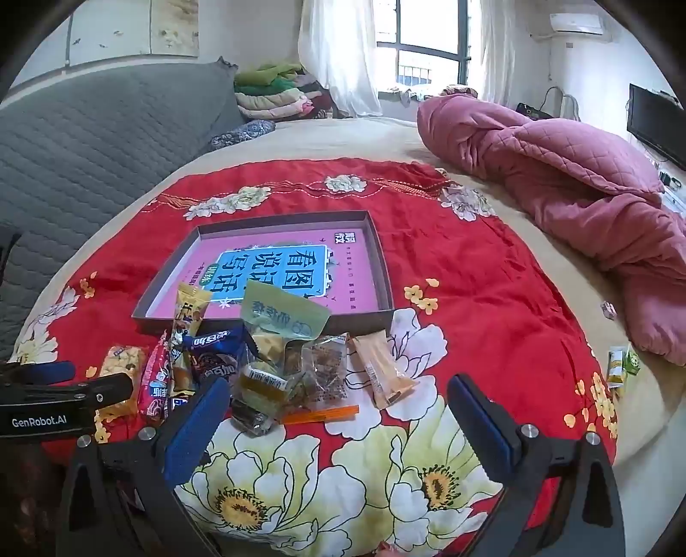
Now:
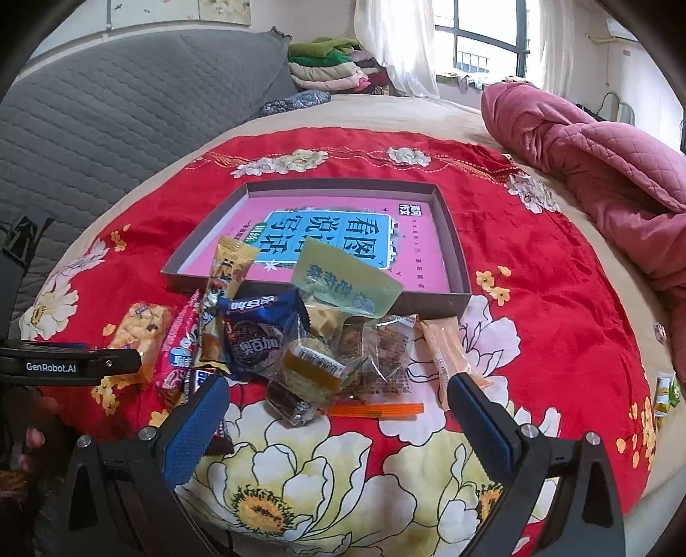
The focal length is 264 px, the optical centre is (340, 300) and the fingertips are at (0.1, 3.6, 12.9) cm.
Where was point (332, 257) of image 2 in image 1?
[271, 293]
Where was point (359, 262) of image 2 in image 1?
[293, 296]
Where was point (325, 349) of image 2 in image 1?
[271, 369]
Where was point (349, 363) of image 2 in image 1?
[291, 378]
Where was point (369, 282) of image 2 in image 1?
[303, 311]
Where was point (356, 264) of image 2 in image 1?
[291, 297]
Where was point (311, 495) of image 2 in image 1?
[277, 489]
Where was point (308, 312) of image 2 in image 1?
[255, 342]
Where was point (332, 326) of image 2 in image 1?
[278, 350]
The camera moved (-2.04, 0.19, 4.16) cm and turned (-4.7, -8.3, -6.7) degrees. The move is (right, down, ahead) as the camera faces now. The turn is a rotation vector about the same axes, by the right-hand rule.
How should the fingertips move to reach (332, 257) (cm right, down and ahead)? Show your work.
In image 1: (271, 293)
Lens distortion: too large to triangulate
Depth ~ 19.3 cm
Right of the camera = (x - centre x) * depth / focal length = (332 - 340) * 19.3 / 264 = -0.6 cm
Down from the camera = (y - centre y) * depth / focal length = (257 - 300) * 19.3 / 264 = -3.1 cm
Offset = (right, down, depth) - fingertips = (-0.6, -3.1, 19.3) - (0.1, 3.6, 12.9) = (-0.7, -6.7, 6.4) cm
Between the fingers? no
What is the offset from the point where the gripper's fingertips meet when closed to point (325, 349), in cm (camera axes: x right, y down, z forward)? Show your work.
In image 1: (271, 369)
Lens distortion: too large to triangulate
Depth ~ 16.0 cm
Right of the camera = (x - centre x) * depth / focal length = (325 - 340) * 16.0 / 264 = -0.9 cm
Down from the camera = (y - centre y) * depth / focal length = (349 - 300) * 16.0 / 264 = 3.0 cm
Offset = (right, down, depth) - fingertips = (-0.9, 3.0, 16.0) - (0.1, 3.6, 12.9) = (-1.0, -0.6, 3.1) cm
Between the fingers? no
